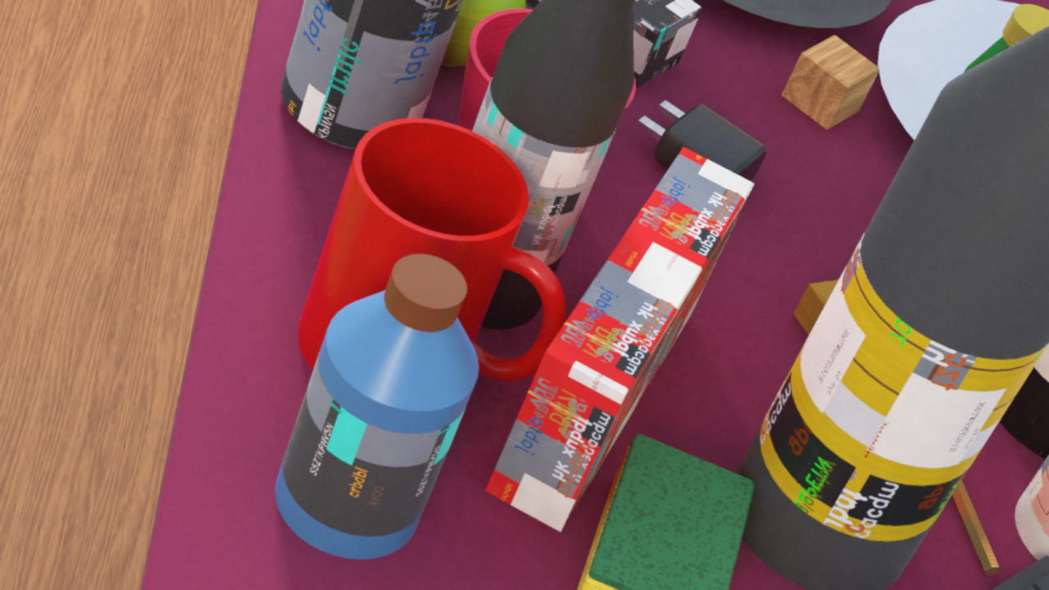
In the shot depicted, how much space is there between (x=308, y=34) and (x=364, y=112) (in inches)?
1.83

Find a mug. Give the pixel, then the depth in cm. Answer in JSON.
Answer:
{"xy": [439, 198], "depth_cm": 102.4}

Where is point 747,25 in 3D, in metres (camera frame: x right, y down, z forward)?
(0.130, -0.157, 1.323)

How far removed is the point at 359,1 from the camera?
1071mm

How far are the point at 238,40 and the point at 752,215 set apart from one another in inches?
59.02

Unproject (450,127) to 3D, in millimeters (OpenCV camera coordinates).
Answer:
(-33, -74, 998)

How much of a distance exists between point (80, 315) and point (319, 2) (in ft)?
3.89

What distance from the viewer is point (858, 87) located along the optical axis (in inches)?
49.69

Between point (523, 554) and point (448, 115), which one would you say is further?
point (448, 115)

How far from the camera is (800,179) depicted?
123.0cm

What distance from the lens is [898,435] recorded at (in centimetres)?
94.2

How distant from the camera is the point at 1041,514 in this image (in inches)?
41.77

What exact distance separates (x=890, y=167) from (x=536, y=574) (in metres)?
0.40

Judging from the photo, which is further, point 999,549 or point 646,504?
point 999,549

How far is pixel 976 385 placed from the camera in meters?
0.92

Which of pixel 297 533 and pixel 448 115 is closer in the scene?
pixel 297 533

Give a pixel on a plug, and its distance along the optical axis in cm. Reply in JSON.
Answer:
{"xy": [705, 139], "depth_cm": 118.6}

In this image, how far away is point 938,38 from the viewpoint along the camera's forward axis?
1353 mm

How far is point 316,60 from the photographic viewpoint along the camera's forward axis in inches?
43.42
